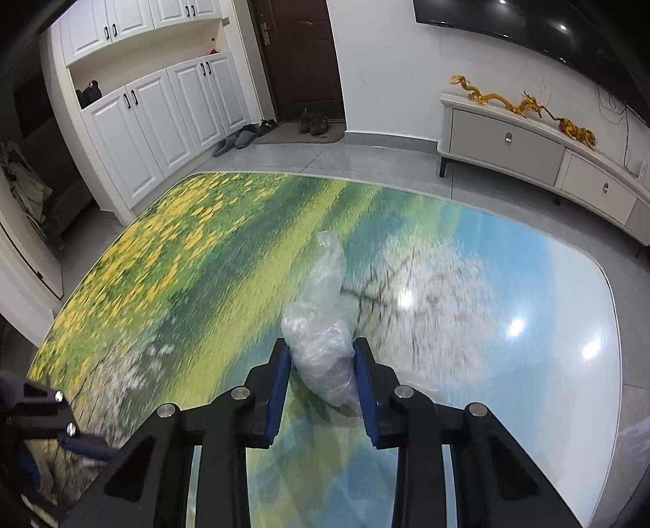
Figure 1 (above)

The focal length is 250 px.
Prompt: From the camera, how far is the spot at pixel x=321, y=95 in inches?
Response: about 67.7 inches

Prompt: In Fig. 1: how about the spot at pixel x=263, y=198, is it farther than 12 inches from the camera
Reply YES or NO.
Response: NO

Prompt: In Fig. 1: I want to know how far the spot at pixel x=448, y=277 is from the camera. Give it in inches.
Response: about 5.8 inches

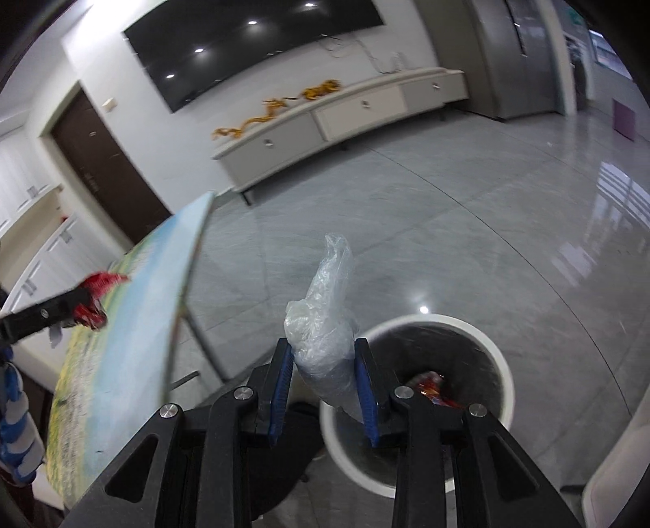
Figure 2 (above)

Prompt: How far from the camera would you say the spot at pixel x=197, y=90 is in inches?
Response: about 41.8 inches

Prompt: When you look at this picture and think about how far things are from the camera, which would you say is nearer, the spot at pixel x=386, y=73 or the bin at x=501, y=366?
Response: the bin at x=501, y=366

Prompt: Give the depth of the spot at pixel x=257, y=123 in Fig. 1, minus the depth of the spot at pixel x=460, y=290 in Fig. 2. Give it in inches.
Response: 53.1 inches

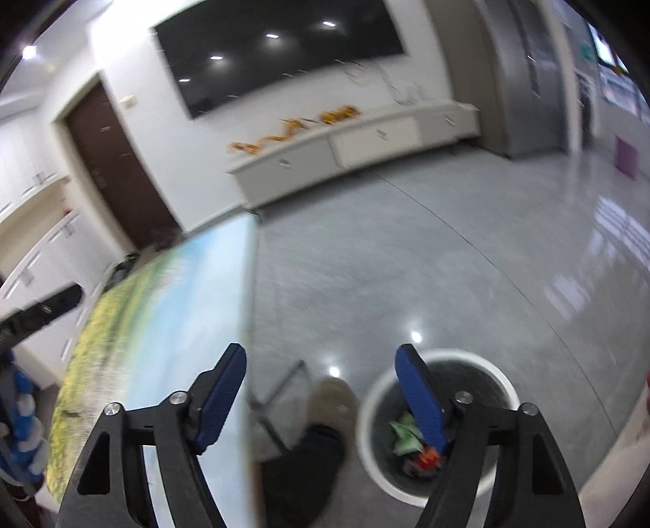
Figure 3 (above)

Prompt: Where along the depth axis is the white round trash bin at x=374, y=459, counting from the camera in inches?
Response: about 11.3 inches

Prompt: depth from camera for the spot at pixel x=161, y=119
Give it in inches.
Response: about 45.3 inches

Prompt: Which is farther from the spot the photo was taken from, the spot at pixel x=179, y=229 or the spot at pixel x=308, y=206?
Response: the spot at pixel x=179, y=229

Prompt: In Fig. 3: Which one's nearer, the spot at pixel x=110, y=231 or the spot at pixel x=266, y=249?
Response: the spot at pixel x=266, y=249

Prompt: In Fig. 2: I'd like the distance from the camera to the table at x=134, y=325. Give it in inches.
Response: about 9.9 inches

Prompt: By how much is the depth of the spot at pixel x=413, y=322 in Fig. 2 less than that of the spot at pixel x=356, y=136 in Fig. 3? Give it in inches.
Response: 38.9 inches

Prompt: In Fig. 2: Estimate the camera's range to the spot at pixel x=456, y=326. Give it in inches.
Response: about 11.9 inches

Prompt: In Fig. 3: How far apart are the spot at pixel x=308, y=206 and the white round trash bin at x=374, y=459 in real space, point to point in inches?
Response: about 55.4 inches

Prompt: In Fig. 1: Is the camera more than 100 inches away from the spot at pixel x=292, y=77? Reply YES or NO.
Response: NO

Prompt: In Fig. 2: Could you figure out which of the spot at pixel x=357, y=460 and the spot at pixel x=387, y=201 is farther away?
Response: the spot at pixel x=387, y=201

